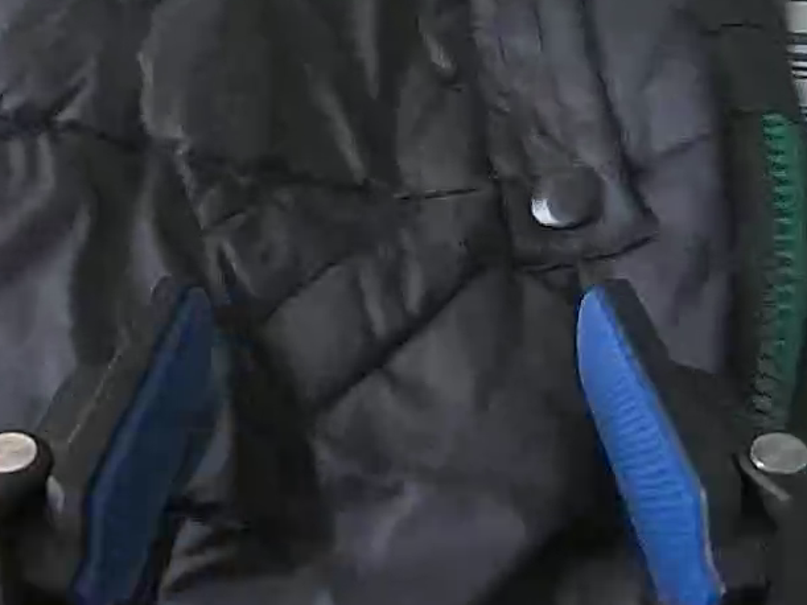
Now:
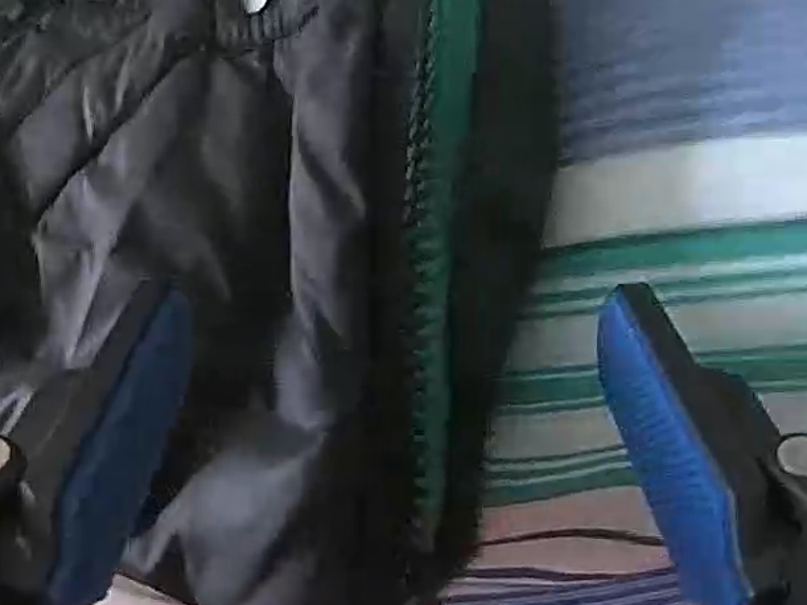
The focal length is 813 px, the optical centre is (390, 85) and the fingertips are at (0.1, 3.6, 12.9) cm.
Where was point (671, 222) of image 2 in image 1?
out of view
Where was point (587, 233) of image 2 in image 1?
out of view
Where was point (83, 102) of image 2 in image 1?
[366, 298]
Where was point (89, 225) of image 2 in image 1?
[393, 436]
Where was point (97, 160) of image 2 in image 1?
[394, 365]
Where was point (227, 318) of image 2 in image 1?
[564, 535]
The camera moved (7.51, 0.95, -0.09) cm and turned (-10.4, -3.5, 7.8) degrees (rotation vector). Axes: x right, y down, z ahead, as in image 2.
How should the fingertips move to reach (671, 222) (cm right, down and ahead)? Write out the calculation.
Same point in image 1: out of view, so can't triangulate
Estimated depth ≈ 13.6 cm
Right of the camera ≈ 5.0 cm
Down from the camera ≈ 2.4 cm
Offset = (right, down, depth) - fingertips = (5.0, 2.4, 13.6) - (0.1, 3.6, 12.9) = (4.9, -1.2, 0.7) cm
Between the fingers? maybe
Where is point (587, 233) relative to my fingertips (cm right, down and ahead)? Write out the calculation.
Same point in image 1: out of view, so can't triangulate
Estimated depth ≈ 14.1 cm
Right of the camera = (x - centre x) · depth / focal length = (587 - 390) · 14.1 / 813 = 3.4 cm
Down from the camera = (y - centre y) · depth / focal length = (233 - 85) · 14.1 / 813 = 2.6 cm
Offset = (right, down, depth) - fingertips = (3.4, 2.6, 14.1) - (0.1, 3.6, 12.9) = (3.3, -1.0, 1.2) cm
Between the fingers? maybe
